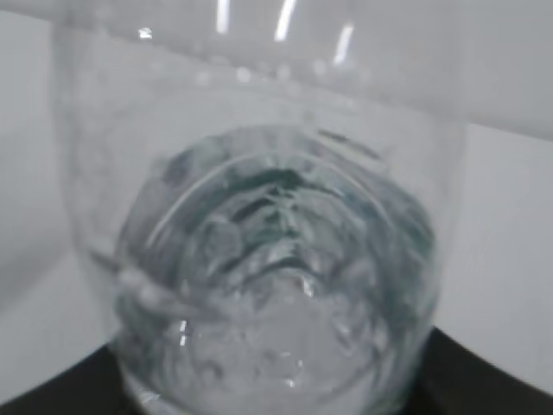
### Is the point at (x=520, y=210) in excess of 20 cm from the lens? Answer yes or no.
yes

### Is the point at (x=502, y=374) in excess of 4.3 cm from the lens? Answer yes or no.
yes

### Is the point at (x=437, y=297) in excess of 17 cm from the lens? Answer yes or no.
yes

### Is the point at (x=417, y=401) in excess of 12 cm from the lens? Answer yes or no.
no

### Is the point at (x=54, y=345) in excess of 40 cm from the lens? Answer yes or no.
no

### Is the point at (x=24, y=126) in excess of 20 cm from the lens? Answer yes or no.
yes

